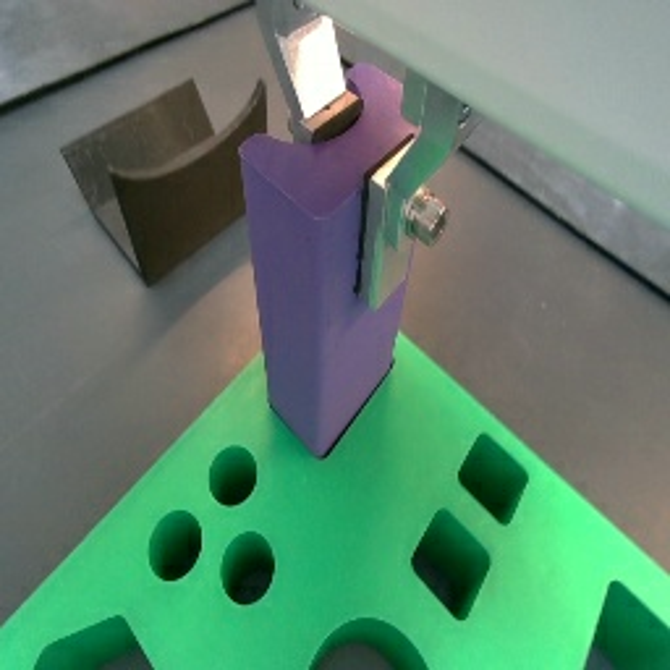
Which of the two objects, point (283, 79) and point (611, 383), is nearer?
point (283, 79)

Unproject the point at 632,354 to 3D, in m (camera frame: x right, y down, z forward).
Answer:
(0.221, 0.009, 0.294)

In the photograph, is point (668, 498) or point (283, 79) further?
point (668, 498)

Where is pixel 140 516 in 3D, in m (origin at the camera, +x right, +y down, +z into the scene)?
(-0.080, 0.058, 0.175)

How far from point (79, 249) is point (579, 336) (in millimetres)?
377

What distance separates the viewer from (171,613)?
159 mm

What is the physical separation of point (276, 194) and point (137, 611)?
0.132 meters

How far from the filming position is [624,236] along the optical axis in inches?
13.02

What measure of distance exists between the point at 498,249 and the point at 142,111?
303mm

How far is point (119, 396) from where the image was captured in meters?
0.255

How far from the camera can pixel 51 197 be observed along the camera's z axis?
0.333 meters

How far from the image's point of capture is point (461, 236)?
33.9cm

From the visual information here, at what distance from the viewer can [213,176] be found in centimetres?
29.3

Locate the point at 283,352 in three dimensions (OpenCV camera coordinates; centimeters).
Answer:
(-1.7, 0.4, 16.6)

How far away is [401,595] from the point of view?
0.167 metres

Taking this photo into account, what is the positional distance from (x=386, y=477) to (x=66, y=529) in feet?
0.562

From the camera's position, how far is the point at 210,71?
435mm

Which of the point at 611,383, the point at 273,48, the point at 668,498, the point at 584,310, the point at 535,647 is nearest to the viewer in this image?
the point at 273,48

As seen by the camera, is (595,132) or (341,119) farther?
(341,119)

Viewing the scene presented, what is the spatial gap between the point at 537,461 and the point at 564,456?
0.074 m

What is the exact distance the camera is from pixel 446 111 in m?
0.096

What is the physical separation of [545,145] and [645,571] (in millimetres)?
181

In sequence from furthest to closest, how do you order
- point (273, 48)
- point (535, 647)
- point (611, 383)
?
point (611, 383) → point (535, 647) → point (273, 48)
